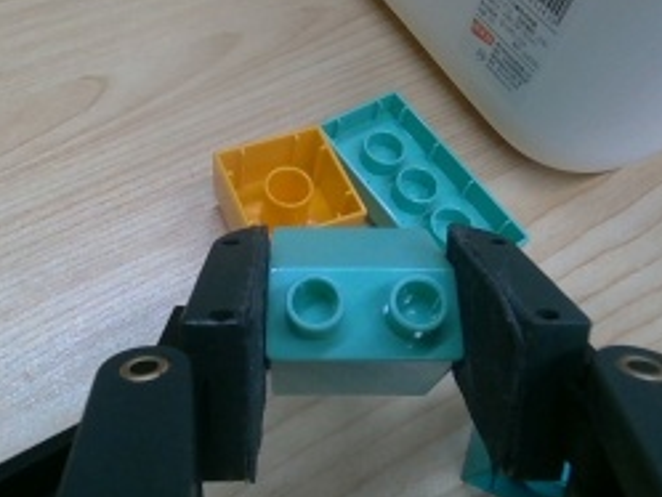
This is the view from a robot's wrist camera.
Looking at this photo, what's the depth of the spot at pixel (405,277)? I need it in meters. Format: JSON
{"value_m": 0.094}
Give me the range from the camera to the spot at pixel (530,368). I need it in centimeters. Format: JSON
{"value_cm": 7.5}
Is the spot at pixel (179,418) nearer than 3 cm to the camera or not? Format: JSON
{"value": false}
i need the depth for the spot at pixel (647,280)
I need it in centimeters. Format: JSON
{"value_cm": 18.5}
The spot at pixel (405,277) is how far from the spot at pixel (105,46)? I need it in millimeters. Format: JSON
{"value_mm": 153}
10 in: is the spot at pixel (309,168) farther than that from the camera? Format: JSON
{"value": false}
